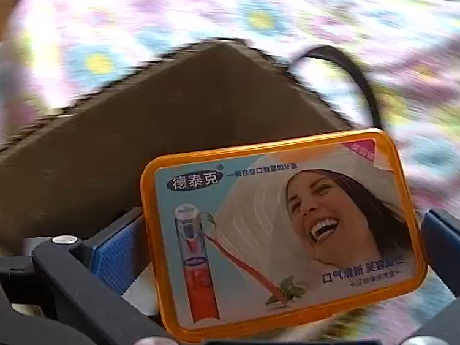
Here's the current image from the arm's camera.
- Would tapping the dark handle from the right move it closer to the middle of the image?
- Yes.
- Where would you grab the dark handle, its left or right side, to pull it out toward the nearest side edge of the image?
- Right.
